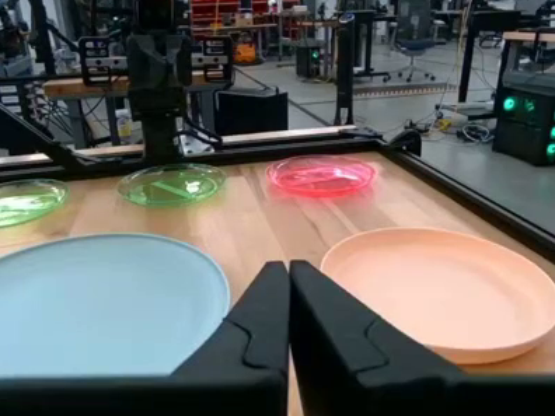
Q1. What's the front-to-back distance from the spot at pixel x=107, y=222 to the spot at pixel x=363, y=77, relative to the camera, in mm? Digits only.
A1. 4267

Q2. Distance of the spot at pixel x=250, y=153 from the lens, in mm? Digits only.
A2. 762

Q3. What's the distance to the spot at pixel x=198, y=48 from the camera position, in mm? Digits only.
A3. 583

Q4. For this image, determine the depth of the spot at pixel x=65, y=175. In mm, please. Digits only.
A4. 712

Q5. depth of the spot at pixel x=170, y=203 relative to the spot at pixel x=522, y=251, how much more
In mm, please. Digits only.
A5. 112

Q6. I'm wondering how far the spot at pixel x=65, y=175 is from the spot at pixel x=107, y=222. In mm, please. Digits only.
A6. 213

